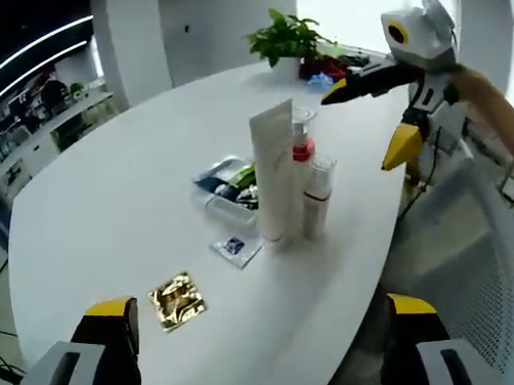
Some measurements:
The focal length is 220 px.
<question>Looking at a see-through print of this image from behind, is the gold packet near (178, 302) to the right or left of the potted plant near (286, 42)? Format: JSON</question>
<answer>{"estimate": "right"}</answer>
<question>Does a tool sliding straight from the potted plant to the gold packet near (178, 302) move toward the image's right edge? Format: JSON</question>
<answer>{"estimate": "no"}</answer>
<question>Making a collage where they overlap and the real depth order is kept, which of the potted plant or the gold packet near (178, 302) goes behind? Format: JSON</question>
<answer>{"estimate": "the potted plant"}</answer>
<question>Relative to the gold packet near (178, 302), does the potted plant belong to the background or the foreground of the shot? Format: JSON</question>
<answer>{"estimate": "the background"}</answer>
